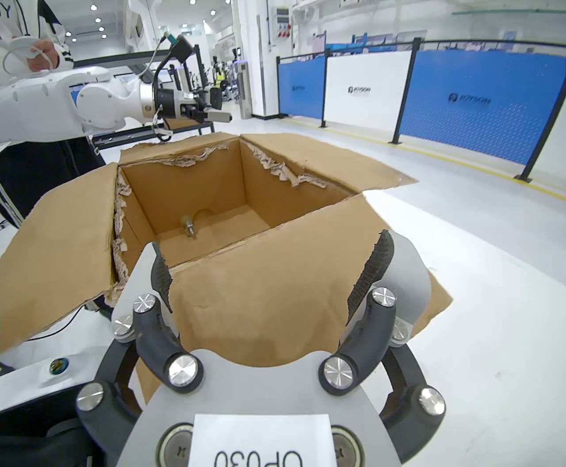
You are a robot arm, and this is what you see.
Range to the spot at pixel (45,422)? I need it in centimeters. 52.8 cm
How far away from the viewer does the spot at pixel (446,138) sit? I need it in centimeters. 221.1 cm
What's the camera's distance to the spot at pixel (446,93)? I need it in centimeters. 205.1 cm
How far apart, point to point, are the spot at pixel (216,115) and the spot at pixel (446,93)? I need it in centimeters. 285.2 cm
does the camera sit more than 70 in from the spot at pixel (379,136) yes
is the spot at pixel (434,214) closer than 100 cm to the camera no
